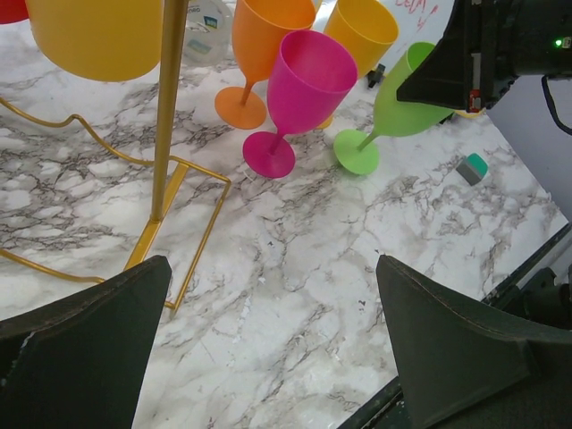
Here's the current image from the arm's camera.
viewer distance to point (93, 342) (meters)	0.090
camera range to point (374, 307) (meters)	0.445
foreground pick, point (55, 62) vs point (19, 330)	point (19, 330)
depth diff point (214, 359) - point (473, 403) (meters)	0.280
